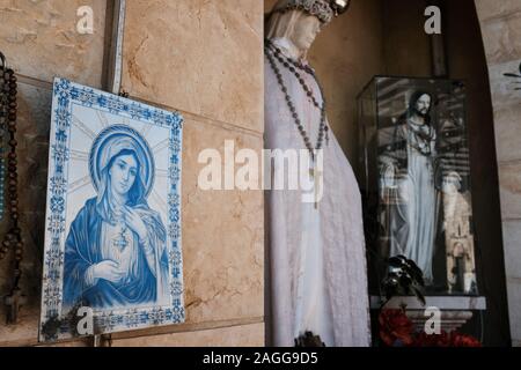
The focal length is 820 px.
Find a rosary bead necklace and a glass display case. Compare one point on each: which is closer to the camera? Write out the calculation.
Rosary bead necklace: pixel (308, 91), depth ≈ 130.9 cm
Glass display case: pixel (418, 180), depth ≈ 158.2 cm
Compare the depths: 130.9 < 158.2
Answer: rosary bead necklace
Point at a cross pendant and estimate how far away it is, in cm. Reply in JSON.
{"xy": [315, 184], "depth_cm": 126.7}
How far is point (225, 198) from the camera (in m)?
1.073
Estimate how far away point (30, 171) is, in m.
0.886
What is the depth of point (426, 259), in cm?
155.4
